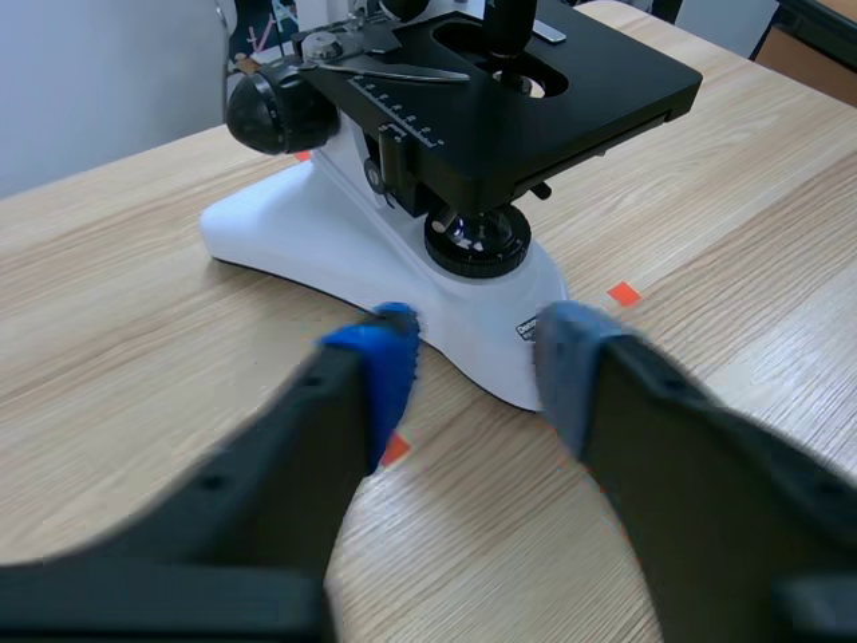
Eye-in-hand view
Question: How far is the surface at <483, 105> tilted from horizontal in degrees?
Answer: 1 deg.

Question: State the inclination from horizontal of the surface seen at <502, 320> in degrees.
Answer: 24 deg.

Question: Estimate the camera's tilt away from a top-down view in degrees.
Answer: 38 deg.

